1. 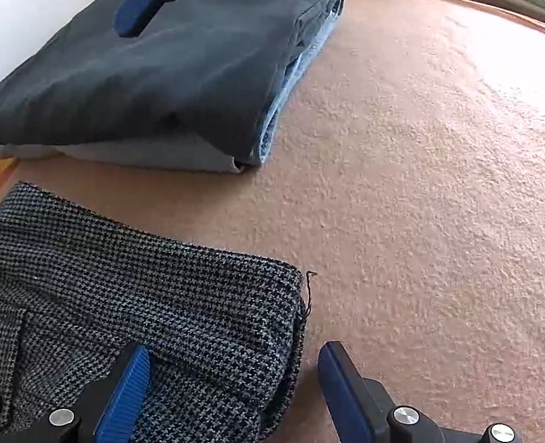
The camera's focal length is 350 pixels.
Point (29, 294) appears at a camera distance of 12.7cm.
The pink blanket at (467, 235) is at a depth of 14.0cm.
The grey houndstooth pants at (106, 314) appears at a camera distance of 11.7cm.
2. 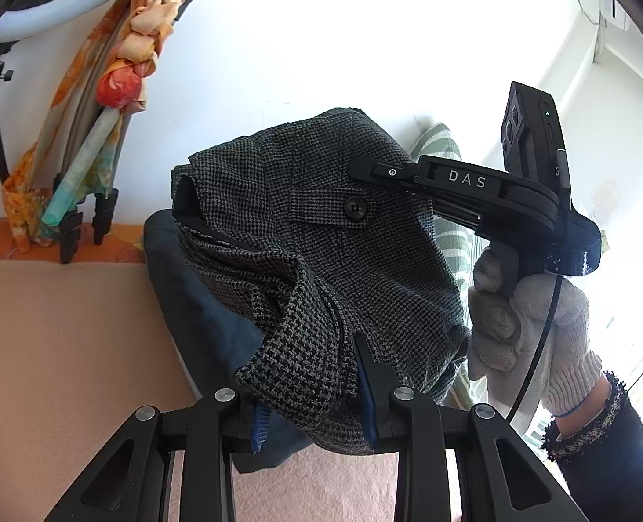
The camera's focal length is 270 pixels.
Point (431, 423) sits 6.1cm from the camera.
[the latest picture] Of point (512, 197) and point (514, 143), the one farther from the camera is point (514, 143).
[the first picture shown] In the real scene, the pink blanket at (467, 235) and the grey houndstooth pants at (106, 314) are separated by 15.6cm, point to point.
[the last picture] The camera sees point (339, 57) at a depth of 30.5cm.
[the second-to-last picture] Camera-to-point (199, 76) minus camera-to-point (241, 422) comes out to 4.1cm.
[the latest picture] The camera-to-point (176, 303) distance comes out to 19.8cm.
